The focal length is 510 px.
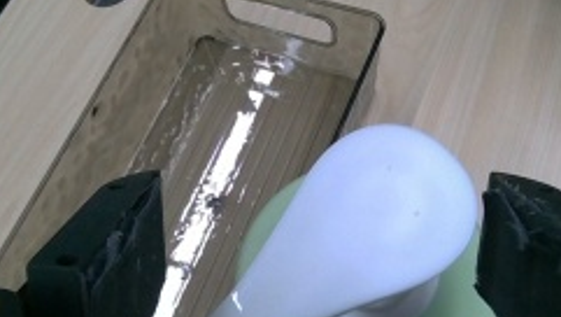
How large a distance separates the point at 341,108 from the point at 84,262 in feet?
1.049

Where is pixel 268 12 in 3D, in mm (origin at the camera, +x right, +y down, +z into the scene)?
(-9, -106, 375)

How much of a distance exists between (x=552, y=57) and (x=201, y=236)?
0.943 feet

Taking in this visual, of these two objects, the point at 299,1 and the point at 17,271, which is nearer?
the point at 17,271

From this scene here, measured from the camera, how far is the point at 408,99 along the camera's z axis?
374mm

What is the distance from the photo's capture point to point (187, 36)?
1.306 ft

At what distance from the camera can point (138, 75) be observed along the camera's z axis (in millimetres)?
355

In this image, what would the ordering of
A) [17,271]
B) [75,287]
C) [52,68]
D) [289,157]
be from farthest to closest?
[52,68], [289,157], [17,271], [75,287]

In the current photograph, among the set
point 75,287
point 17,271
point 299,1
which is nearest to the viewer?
point 75,287

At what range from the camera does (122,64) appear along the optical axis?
1.086 ft

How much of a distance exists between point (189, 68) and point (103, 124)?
97mm

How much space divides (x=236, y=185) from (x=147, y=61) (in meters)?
0.107

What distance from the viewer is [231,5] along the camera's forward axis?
380mm

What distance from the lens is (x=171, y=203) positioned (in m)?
0.364

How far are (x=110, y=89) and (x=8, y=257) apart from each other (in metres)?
0.119

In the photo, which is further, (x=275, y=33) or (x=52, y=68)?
(x=52, y=68)

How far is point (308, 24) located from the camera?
14.76 inches

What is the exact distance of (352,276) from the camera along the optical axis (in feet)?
0.302

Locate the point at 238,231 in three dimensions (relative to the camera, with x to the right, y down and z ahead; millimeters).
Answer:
(-29, 51, 349)

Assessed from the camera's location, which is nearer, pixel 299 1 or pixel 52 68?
pixel 299 1

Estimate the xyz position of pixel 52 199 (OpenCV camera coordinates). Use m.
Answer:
(-0.139, 0.025, 0.307)

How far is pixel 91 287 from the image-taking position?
0.070 m

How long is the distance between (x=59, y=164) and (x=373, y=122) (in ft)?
0.700
